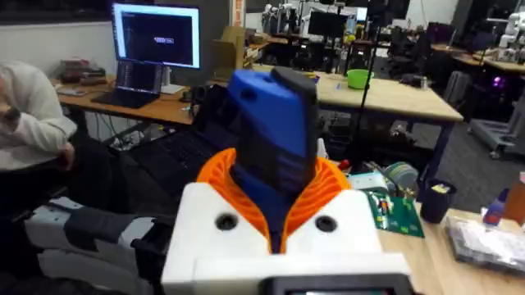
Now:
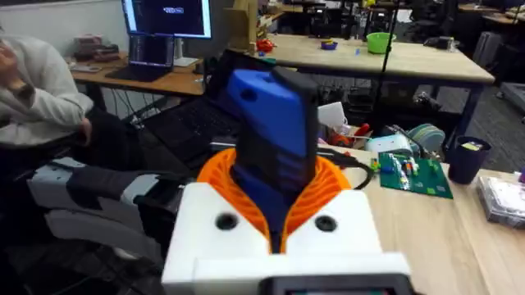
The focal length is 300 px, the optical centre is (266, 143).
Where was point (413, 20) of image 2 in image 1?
[390, 55]
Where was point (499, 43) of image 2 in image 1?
[467, 82]
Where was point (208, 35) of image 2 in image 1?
[197, 65]
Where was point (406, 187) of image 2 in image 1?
[382, 225]
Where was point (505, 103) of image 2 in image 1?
[474, 138]
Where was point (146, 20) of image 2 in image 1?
[136, 48]
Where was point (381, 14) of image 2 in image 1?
[360, 52]
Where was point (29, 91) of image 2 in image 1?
[15, 115]
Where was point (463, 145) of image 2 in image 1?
[433, 188]
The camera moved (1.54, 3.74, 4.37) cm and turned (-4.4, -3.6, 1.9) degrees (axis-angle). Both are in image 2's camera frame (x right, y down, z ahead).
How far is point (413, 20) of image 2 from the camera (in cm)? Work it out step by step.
Same point in image 1: (390, 55)
Lens distortion: small
With the camera's turn undone = (390, 55) rotated by (4.4, 3.6, -1.9) degrees = (413, 22)
Disparity in y = 22 - 20 = 2 px, too small to triangulate
Estimated depth ~ 512.4 cm
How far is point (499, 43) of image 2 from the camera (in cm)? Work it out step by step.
Same point in image 1: (467, 82)
Lens distortion: small
With the camera's turn undone = (467, 82) rotated by (4.4, 3.6, -1.9) degrees = (497, 47)
Disparity in y = 47 - 43 = 4 px, too small to triangulate
Estimated depth ~ 375.1 cm
